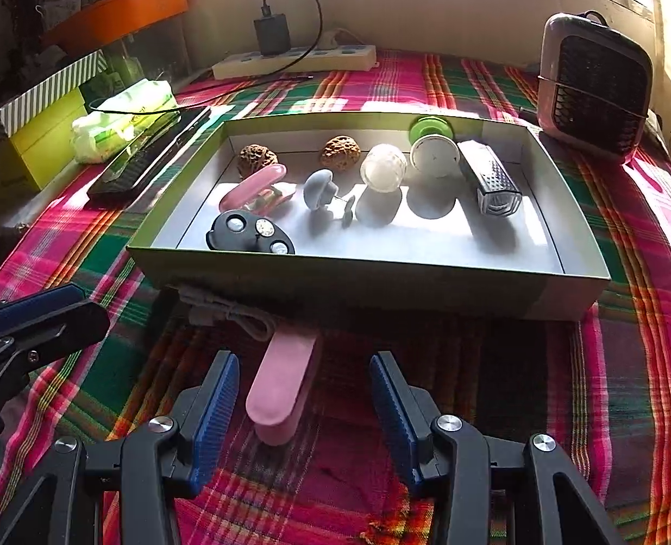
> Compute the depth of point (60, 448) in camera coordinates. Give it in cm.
around 5 cm
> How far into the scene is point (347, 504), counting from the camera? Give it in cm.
around 10 cm
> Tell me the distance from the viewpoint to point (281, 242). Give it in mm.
around 176 mm
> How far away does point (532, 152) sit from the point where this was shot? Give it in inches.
around 8 in
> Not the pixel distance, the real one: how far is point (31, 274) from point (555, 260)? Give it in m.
around 0.40 m
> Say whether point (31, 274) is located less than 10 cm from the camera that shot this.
no
